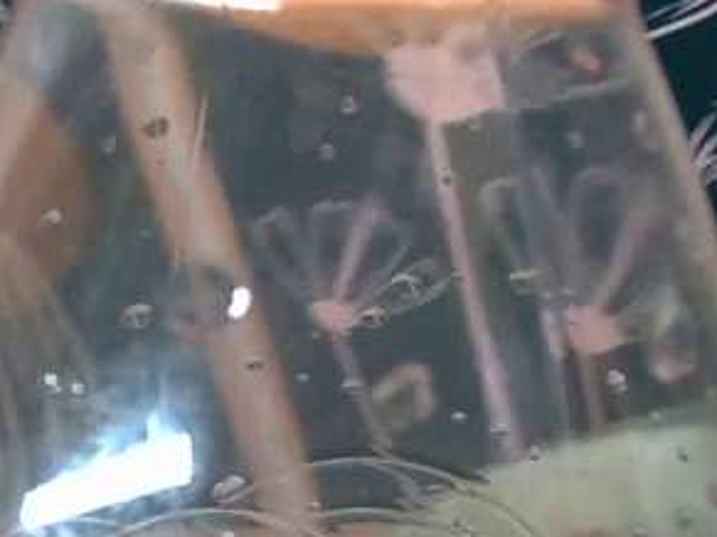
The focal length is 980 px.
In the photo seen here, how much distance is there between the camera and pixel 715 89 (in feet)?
1.638

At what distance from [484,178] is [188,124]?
0.299 ft

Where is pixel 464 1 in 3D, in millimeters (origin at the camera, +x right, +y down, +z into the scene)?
(31, -79, 309)

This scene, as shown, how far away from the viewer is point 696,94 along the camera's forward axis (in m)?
0.501

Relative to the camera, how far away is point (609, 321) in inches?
12.38

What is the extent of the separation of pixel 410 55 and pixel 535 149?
0.052 meters

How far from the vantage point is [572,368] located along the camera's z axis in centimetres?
29.7

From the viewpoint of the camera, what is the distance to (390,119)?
29.6 centimetres

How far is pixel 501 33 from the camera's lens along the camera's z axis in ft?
1.039

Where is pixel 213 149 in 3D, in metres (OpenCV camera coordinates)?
(-0.043, -0.034, 0.287)

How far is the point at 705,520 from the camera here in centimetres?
26.2

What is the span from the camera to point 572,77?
13.23 inches

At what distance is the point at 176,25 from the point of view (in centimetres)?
29.5

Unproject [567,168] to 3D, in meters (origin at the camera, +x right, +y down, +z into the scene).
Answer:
(0.067, -0.031, 0.329)

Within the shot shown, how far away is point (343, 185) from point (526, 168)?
0.065 meters
